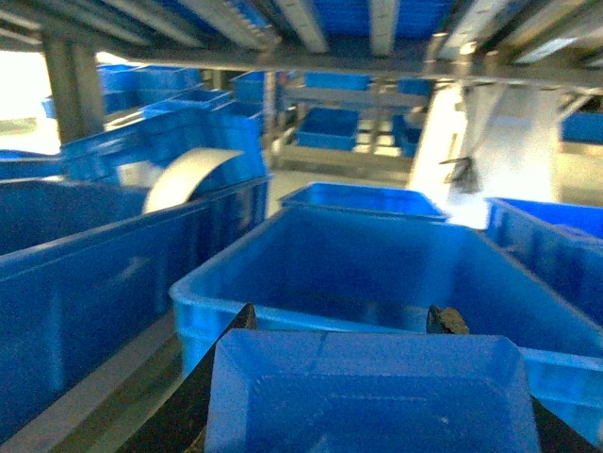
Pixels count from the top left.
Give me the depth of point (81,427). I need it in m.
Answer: That's 0.340 m.
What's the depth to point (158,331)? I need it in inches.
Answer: The depth is 19.5 in.
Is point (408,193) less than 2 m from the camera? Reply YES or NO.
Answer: YES
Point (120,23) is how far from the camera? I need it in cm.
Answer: 82.3 cm, roughly.
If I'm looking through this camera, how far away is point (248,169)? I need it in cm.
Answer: I'd say 93.1 cm.
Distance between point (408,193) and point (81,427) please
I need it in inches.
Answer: Close to 36.2 in.
